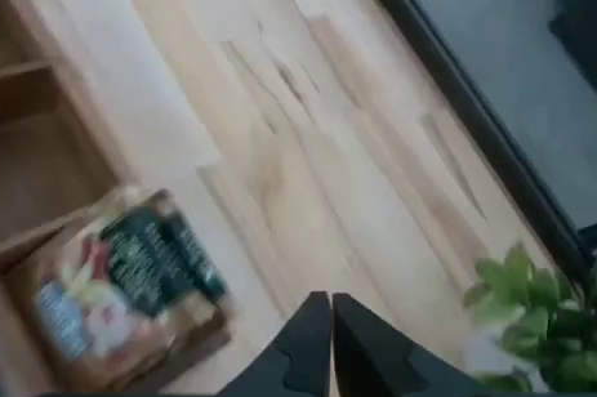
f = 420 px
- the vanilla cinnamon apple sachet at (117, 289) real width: 77 mm
